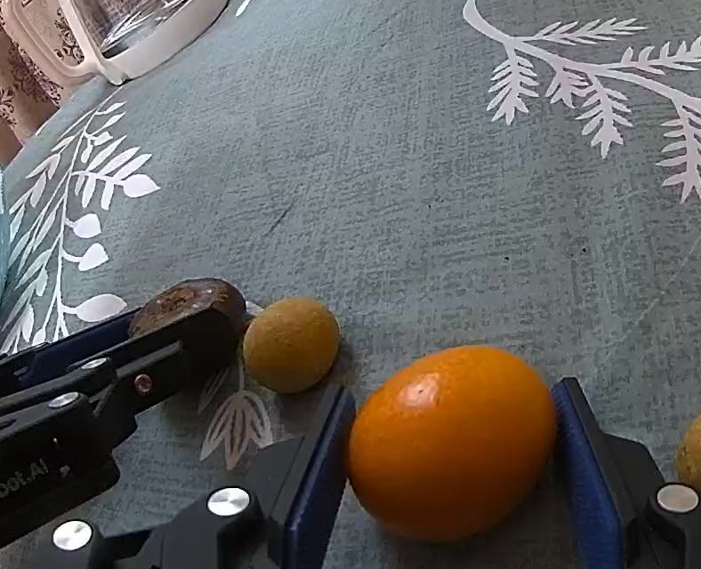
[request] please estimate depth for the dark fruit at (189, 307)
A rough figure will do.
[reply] about 170 millimeters
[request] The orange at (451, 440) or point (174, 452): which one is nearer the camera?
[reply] the orange at (451, 440)
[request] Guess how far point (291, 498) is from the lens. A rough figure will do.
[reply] about 84 millimeters
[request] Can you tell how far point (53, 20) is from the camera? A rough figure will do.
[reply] about 621 millimeters
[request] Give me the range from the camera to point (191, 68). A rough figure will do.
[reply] about 378 millimeters
